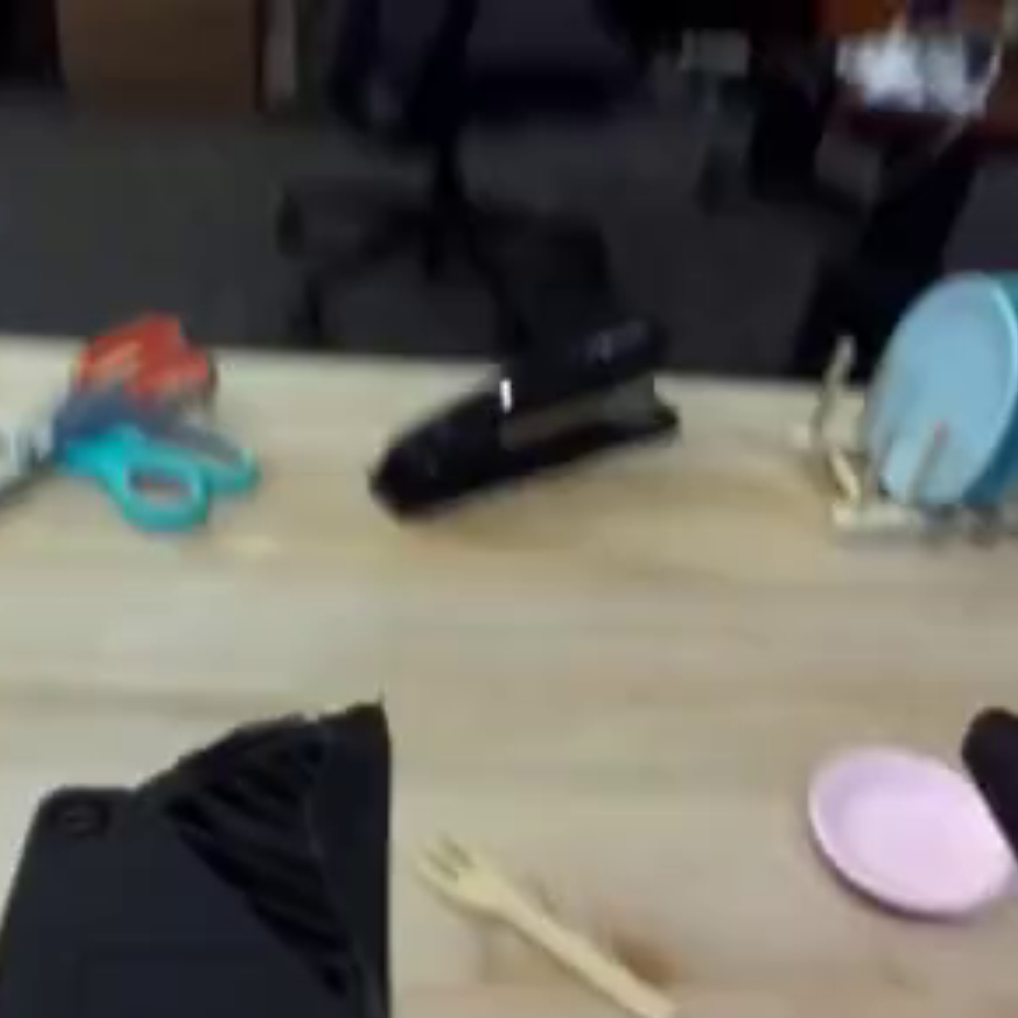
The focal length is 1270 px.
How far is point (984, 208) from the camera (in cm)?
272.1
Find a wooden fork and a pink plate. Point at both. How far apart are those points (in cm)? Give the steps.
Wooden fork: pixel (547, 928), depth ≈ 47.4 cm
Pink plate: pixel (911, 834), depth ≈ 51.7 cm
Offset across the image ≈ 15.5 cm
Depth offset = 51.7 − 47.4 = 4.3 cm
Total distance = √(offset across the image² + depth offset²) = √(15.5² + 4.3²) = 16.1 cm
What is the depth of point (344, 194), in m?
2.729
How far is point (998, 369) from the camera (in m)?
0.600
